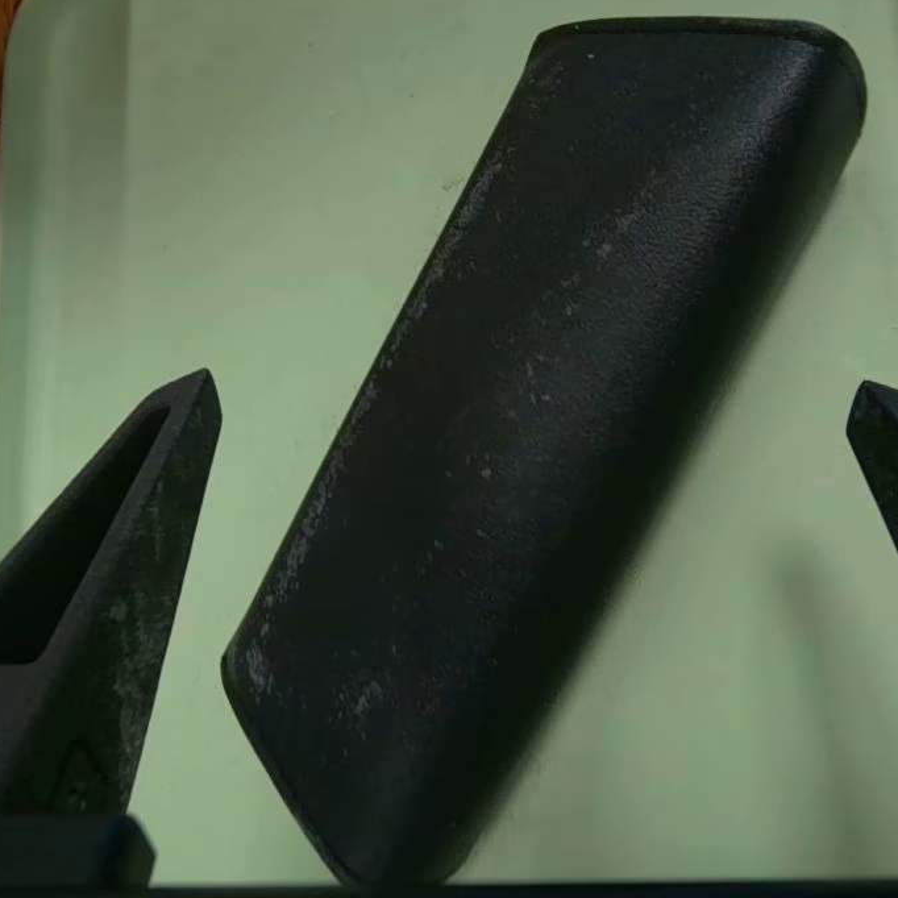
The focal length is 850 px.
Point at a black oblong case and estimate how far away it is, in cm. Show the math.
Location: (666, 152)
Opposite edges: (313, 842), (732, 20)
Size in the image = sqrt((732 - 313)^2 + (842 - 20)^2) = 923 px
True size: about 17.5 cm
Depth = focal length * true size / size in the image = 850 * 17.5 / 923 = 16.1 cm
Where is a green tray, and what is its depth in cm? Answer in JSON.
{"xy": [250, 109], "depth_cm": 25.0}
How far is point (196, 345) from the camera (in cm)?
24.5
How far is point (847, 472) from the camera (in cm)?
17.2
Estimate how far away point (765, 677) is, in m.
0.17
